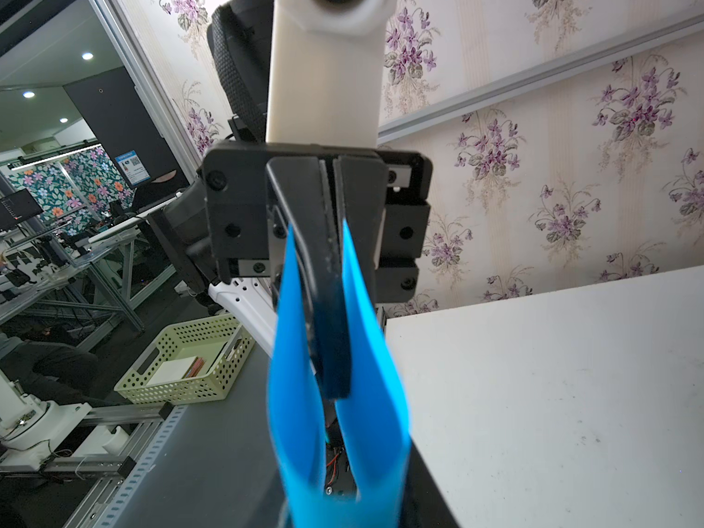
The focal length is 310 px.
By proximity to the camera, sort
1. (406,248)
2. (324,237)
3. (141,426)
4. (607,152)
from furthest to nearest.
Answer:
(141,426) → (607,152) → (406,248) → (324,237)

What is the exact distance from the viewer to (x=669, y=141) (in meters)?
0.544

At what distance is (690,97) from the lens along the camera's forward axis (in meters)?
0.511

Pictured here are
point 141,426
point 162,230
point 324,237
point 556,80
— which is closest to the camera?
point 324,237

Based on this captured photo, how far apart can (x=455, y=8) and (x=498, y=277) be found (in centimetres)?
49.0

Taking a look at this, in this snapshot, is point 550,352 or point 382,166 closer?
point 382,166

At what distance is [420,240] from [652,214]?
2.320 feet

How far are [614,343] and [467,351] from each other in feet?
0.730

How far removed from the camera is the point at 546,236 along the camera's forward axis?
0.653 meters

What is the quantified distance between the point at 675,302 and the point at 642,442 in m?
0.276

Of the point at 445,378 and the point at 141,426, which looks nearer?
the point at 445,378

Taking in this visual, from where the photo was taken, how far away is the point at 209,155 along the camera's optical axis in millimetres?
115

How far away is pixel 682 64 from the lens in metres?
0.493

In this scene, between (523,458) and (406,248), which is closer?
(406,248)

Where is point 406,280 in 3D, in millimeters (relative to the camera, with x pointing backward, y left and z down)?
(-154, -26, 8)

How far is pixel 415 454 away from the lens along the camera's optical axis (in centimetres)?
8.0

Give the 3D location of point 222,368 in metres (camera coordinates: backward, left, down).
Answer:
(-0.709, 0.296, 0.222)

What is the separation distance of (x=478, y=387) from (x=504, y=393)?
4.0 cm

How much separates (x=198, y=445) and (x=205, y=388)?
0.360 ft

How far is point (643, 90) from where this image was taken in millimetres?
515

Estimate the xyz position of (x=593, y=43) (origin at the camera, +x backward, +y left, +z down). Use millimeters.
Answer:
(-491, -375, -321)

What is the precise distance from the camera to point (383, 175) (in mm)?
111

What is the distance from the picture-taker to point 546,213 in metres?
0.631
